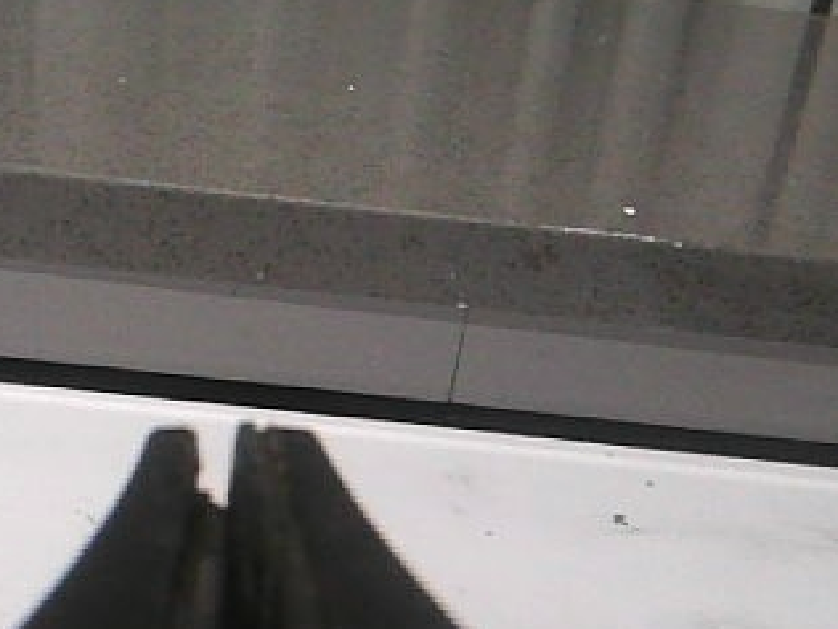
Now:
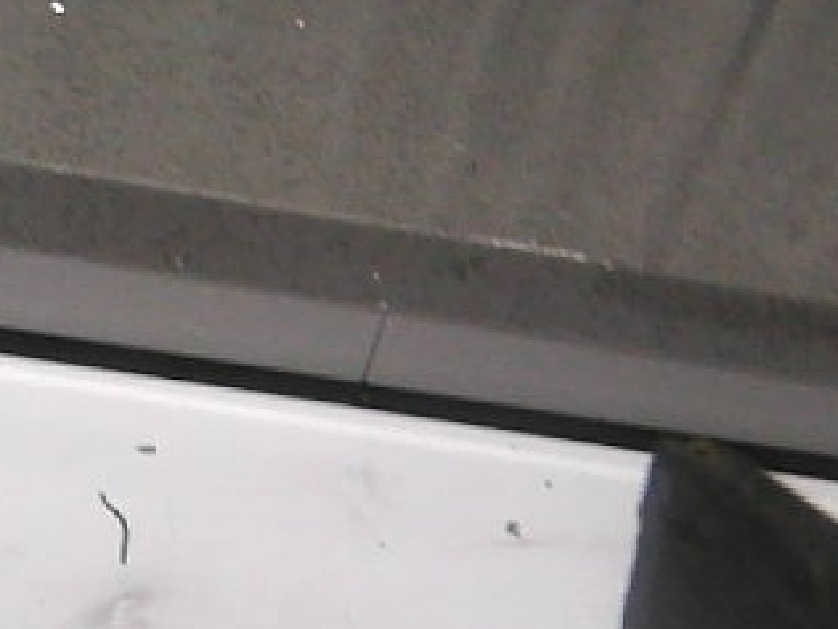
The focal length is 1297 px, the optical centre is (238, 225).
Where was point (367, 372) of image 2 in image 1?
[447, 391]
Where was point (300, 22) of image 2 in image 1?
[352, 88]
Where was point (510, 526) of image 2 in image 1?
[617, 518]
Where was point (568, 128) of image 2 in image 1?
[623, 154]
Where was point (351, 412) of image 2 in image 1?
[440, 427]
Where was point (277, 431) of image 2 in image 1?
[368, 443]
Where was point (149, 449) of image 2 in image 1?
hidden
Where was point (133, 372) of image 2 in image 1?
[220, 399]
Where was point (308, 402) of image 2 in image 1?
[396, 420]
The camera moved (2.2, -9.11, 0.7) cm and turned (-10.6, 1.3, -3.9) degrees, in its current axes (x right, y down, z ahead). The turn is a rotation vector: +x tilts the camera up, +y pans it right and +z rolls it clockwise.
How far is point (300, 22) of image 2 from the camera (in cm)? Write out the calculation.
In image 1: (352, 88)
Lens distortion: small
Corrected for the turn = (352, 88) rotated by (10.6, -1.3, 3.9) degrees = (344, -154)
Shift in y = -154 - 22 = -176 px
Pixels from centre = -154 - 225 = -379 px
Depth = (focal length · move down - pixels from centre · move ahead) / shift = (1297 · (-9.11) - (-379) · 0.7) / (-176) = (-11815.67 - (-265.3)) / (-176) = -11550.37 / (-176) = 65.6 cm
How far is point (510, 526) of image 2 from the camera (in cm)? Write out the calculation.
In image 1: (617, 518)
Lens distortion: small
Corrected for the turn = (617, 518) rotated by (10.6, -1.3, 3.9) degrees = (564, 295)
Shift in y = 295 - 526 = -231 px
Pixels from centre = 295 - 225 = 70 px
Depth = (focal length · move down - pixels from centre · move ahead) / shift = (1297 · (-9.11) - 70 · 0.7) / (-231) = (-11815.67 - 49) / (-231) = -11864.67 / (-231) = 51.4 cm
